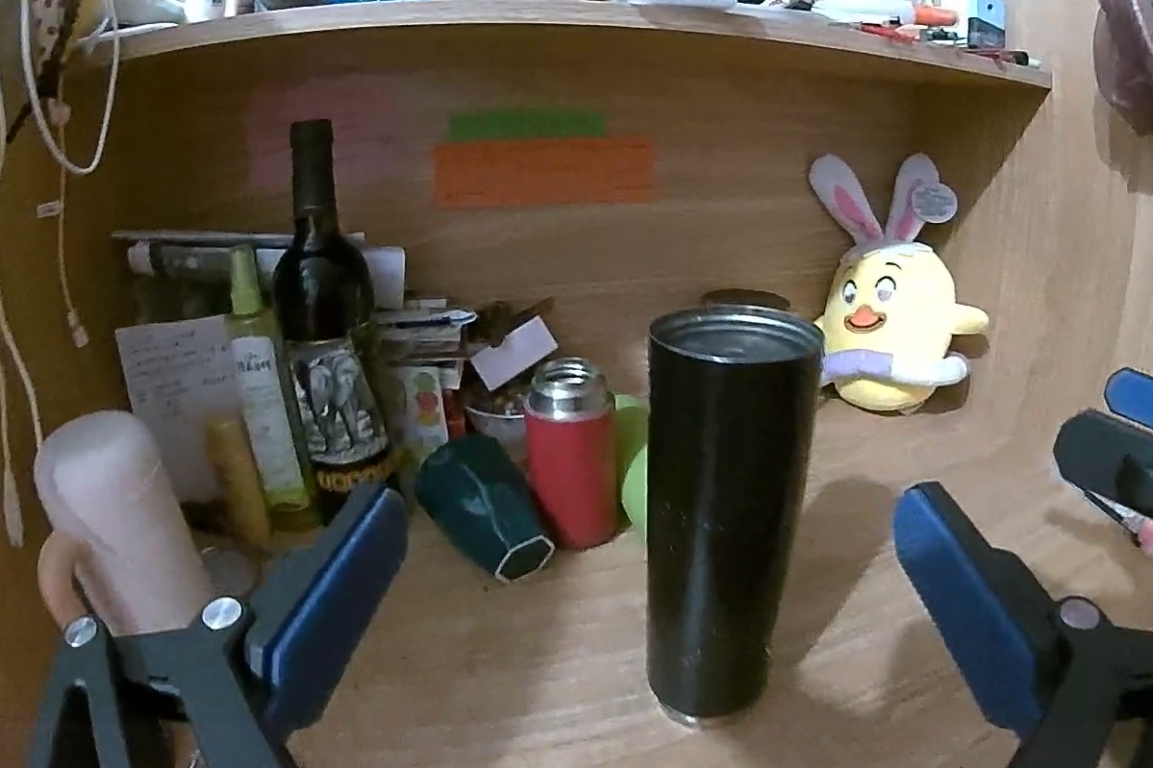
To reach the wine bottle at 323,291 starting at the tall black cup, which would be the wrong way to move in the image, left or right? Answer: right
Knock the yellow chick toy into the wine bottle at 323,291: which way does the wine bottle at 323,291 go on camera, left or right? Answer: left
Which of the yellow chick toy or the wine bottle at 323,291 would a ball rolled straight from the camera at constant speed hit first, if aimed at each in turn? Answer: the wine bottle
